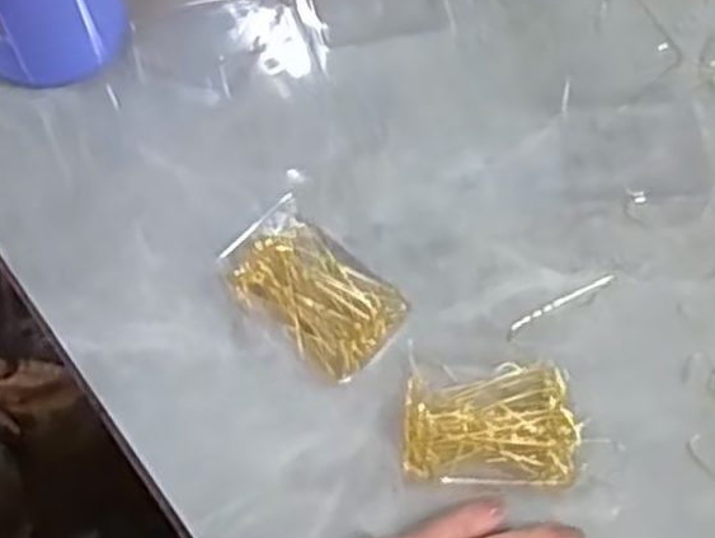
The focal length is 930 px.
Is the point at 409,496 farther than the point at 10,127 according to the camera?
No

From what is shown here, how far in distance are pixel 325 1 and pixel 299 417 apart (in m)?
0.227

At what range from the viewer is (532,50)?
477 millimetres

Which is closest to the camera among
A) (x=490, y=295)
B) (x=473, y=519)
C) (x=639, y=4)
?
(x=473, y=519)

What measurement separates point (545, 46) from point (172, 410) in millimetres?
261

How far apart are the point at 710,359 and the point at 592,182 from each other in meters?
0.096

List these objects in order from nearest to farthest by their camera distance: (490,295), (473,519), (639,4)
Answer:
(473,519) → (490,295) → (639,4)

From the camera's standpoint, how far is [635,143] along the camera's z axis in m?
0.454

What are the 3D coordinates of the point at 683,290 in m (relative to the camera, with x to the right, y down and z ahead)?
(0.143, 0.009, 0.419)

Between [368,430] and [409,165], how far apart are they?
0.425 ft

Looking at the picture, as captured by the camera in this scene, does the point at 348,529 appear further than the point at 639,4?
No

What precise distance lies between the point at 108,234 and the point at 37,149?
2.43 inches

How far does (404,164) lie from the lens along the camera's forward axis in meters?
0.440

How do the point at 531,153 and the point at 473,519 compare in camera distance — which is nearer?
the point at 473,519

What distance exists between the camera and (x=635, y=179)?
443 millimetres

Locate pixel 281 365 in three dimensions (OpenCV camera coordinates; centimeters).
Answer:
(-3.2, 4.1, 39.3)

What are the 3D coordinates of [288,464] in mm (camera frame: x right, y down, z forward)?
(-28, 79, 377)

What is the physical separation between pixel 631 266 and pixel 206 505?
0.697 ft

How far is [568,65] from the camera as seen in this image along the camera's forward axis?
0.471m

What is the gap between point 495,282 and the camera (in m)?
0.416

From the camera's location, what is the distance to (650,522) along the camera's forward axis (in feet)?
1.221

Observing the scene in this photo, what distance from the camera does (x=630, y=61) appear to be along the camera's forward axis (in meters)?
0.474

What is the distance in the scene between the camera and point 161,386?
38.7 cm
